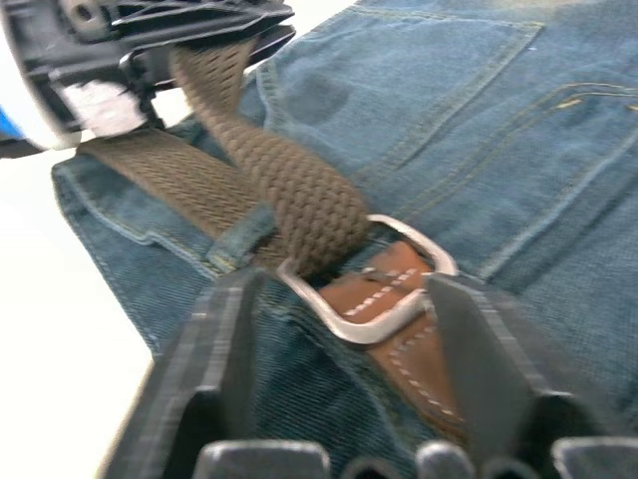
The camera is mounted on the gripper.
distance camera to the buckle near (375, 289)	0.12 metres
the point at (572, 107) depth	0.17 metres
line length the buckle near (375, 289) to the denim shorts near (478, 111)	0.12 metres
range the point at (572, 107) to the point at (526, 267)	0.10 metres
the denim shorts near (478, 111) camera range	0.19 metres
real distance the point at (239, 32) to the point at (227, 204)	0.07 metres
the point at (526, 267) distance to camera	0.12 metres
